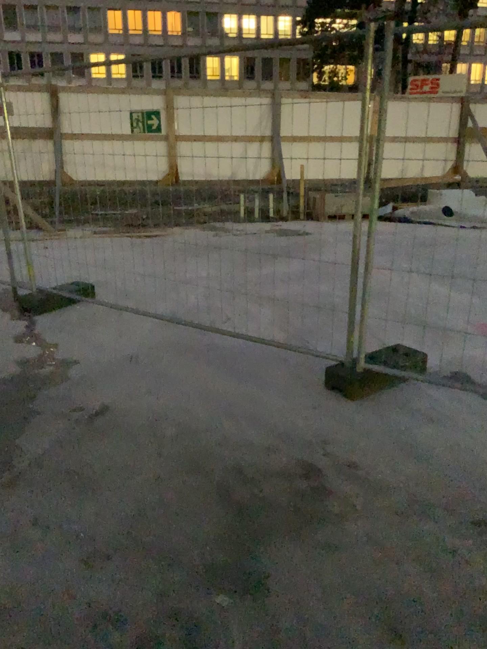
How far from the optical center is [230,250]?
3.59 m

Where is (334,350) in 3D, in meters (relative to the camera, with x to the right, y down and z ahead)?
(0.59, 0.21, 3.43)

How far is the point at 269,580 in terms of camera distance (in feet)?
6.07

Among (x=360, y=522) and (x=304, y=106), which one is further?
(x=304, y=106)

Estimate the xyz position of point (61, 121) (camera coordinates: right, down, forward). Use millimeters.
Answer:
(-1395, -1504, 4121)

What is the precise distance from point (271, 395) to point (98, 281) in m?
2.01

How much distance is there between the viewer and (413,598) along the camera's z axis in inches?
70.3

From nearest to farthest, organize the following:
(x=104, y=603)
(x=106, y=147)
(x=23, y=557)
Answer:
1. (x=104, y=603)
2. (x=23, y=557)
3. (x=106, y=147)

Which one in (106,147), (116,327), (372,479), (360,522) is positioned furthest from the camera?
(116,327)

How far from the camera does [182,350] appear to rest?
385cm

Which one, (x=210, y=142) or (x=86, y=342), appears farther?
(x=86, y=342)

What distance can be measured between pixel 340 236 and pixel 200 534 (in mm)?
1811

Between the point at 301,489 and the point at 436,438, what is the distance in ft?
2.75

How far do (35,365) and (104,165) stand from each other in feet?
5.14

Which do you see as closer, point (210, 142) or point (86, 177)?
point (210, 142)

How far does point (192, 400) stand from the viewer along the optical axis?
3.11 meters

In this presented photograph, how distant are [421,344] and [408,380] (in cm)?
64

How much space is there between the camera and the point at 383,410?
3.00m

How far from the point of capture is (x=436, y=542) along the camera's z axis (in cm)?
204

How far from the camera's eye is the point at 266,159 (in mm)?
3215

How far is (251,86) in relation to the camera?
3131 mm

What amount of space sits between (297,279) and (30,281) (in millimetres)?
2616

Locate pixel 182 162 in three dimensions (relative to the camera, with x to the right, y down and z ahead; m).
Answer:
(-0.40, -1.03, 3.57)
